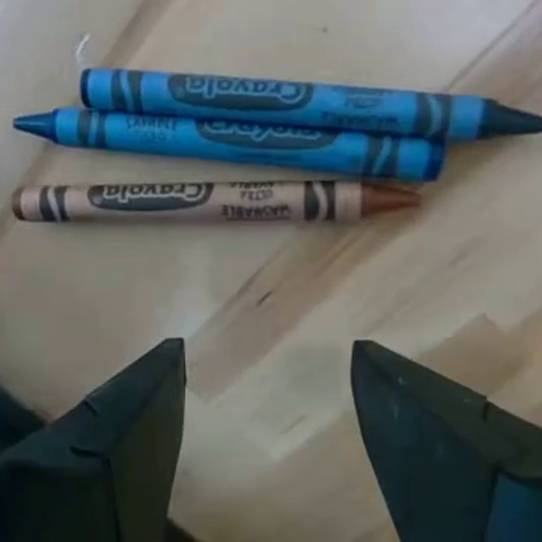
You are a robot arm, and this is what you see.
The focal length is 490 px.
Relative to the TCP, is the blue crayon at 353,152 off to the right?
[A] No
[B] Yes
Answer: [B] Yes
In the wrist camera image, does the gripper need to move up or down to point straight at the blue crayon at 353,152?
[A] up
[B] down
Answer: [A] up
